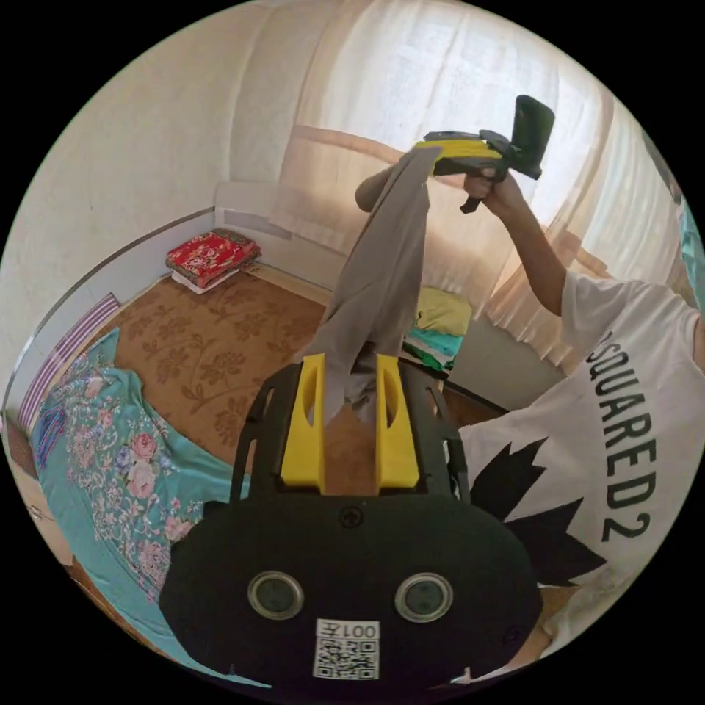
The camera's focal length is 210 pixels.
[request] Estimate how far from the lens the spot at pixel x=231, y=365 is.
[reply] Its depth is about 95.1 centimeters.
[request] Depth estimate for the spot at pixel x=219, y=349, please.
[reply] 98.2 centimeters from the camera.
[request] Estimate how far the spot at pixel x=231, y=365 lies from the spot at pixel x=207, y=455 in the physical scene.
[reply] 46.2 centimeters or so.
